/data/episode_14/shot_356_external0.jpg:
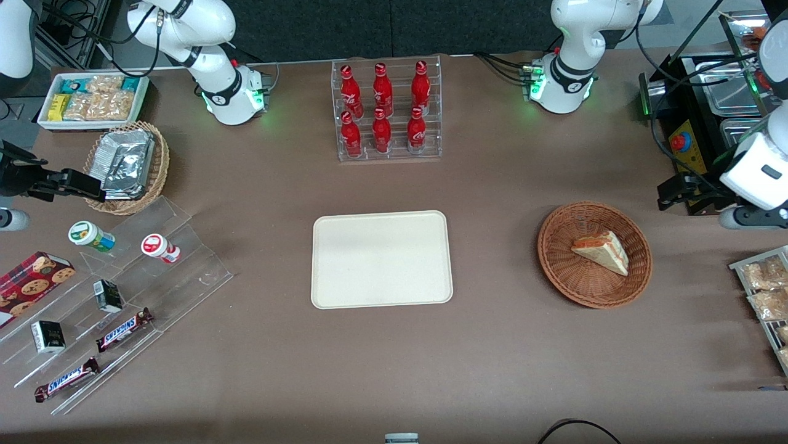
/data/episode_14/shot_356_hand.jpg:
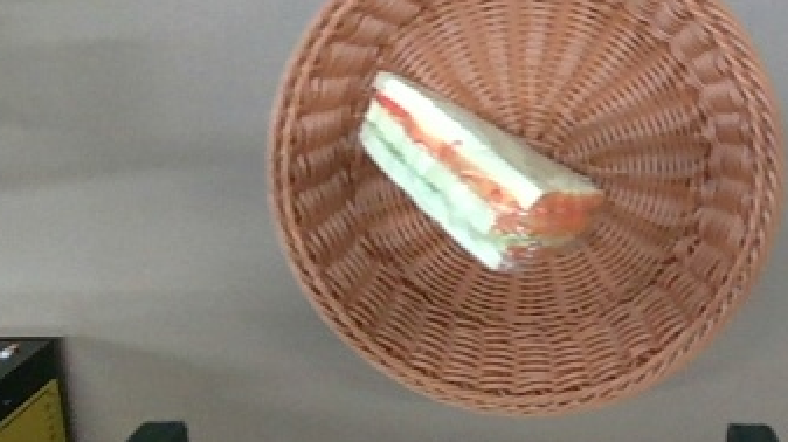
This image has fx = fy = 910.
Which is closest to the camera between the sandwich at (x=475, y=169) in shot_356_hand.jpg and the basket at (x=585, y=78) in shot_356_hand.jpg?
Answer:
the sandwich
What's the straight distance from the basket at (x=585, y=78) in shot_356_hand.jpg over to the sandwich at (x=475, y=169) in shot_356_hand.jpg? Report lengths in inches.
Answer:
4.5 inches
